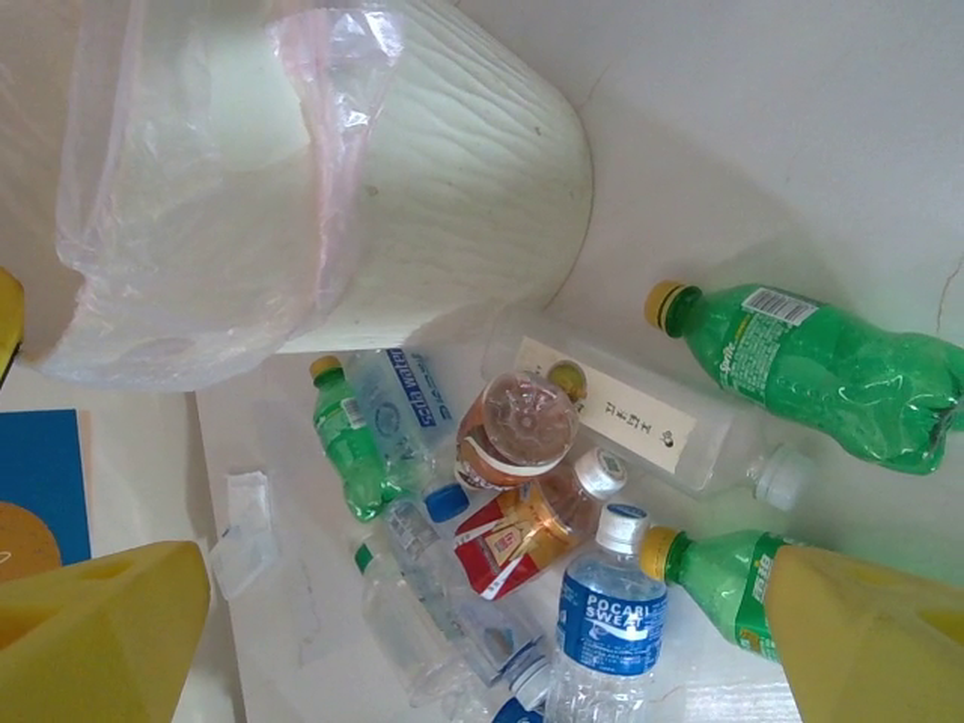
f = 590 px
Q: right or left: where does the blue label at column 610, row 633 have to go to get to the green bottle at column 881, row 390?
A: Right
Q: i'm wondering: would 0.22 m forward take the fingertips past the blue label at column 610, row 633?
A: Yes
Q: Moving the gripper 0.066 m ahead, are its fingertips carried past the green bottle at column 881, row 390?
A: No
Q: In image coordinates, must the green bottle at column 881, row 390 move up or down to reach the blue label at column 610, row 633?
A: Down
